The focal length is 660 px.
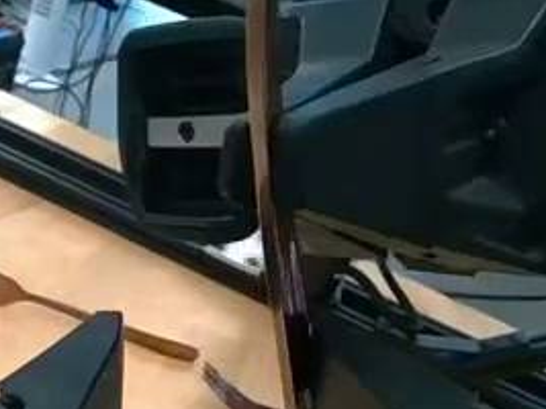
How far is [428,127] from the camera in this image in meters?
0.119

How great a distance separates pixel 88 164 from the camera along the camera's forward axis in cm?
58.9

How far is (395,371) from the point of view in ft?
0.280

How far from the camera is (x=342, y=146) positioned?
105mm

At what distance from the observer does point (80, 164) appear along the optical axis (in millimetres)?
584

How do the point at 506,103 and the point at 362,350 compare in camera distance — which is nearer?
the point at 362,350

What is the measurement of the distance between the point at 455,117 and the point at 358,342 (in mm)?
49

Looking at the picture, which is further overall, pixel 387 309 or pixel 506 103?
pixel 387 309

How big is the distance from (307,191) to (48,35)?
3.239m

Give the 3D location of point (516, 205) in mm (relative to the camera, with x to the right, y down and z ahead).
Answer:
(46, 0, 136)

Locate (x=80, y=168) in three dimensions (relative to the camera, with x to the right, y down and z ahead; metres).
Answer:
(-0.174, -0.032, 0.581)

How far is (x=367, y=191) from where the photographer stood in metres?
0.110

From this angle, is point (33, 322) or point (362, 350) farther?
point (33, 322)

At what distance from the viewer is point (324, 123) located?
0.101m

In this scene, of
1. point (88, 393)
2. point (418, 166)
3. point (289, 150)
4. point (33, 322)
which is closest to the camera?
point (88, 393)

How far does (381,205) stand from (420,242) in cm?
1.3

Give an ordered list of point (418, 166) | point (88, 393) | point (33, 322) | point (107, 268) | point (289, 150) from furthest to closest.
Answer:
point (107, 268) → point (33, 322) → point (418, 166) → point (289, 150) → point (88, 393)

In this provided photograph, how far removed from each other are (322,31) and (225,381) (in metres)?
0.308

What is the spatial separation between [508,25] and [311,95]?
0.037 m

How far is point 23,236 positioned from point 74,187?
0.271ft

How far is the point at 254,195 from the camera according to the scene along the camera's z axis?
99mm

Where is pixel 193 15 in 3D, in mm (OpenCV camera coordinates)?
(-133, -306, 1085)

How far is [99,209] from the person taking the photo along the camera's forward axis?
540 mm
